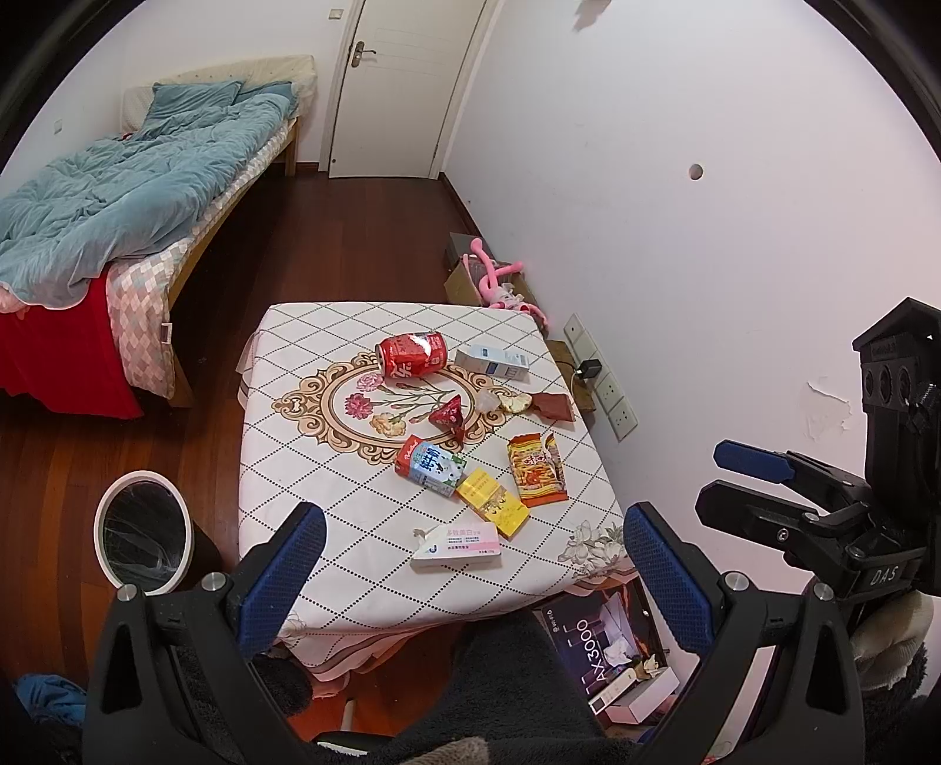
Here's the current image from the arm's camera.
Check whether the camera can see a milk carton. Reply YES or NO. YES
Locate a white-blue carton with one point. (491, 362)
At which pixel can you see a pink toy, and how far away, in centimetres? (497, 286), 135 cm
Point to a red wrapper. (447, 412)
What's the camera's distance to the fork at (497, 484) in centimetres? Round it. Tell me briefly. I can't tell, because I don't see any fork.
